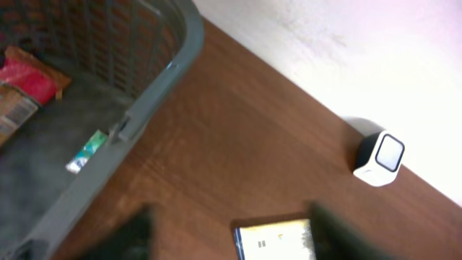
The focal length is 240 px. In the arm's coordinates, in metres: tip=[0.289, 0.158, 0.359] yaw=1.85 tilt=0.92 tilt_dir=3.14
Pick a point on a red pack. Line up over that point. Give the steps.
Red pack: at (29, 76)
Spot straight below the gripper: (157, 228)
Gap right in the image ≈ -0.222 m
Gap up in the image ≈ 0.206 m
Image right, in the arm's axes = (cos(yaw), sin(yaw)) = (cos(1.85), sin(1.85)) = (-0.276, 0.961)
Image up, in the arm's axes = (-sin(yaw), cos(yaw)) = (-0.961, -0.276)
Move = gap right × image right + gap up × image up = -0.222 × (-0.276, 0.961) + 0.206 × (-0.961, -0.276) = (-0.137, -0.270) m
New position = tip + move = (0.289, 0.158) + (-0.137, -0.270) = (0.152, -0.112) m
Length of the move = √((-0.137)² + (-0.270)²) = 0.303 m
Lined up to begin with (within 0.02 m)? 0.303 ≥ 0.02, so no
